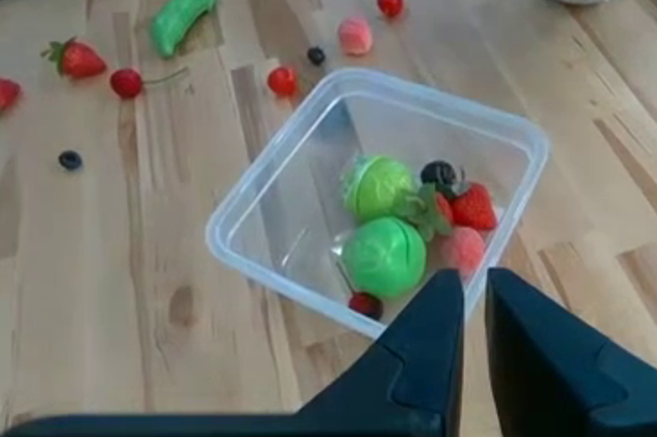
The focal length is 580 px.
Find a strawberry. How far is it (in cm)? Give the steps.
Pixel: (79, 63)
Endpoints: (56, 41), (92, 76)
Size in pixels = √((92 - 56)² + (76 - 41)²) = 50 px
Physical size ≈ 4.7 cm
Depth = focal length × physical size / size in pixels = 580 × 4.7 / 50 = 54.5 cm
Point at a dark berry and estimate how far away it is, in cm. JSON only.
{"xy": [67, 158], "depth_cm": 47.9}
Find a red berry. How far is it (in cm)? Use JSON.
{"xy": [389, 0], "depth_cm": 54.4}
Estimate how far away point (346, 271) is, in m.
0.406
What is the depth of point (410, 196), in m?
0.393
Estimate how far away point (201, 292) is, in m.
0.404
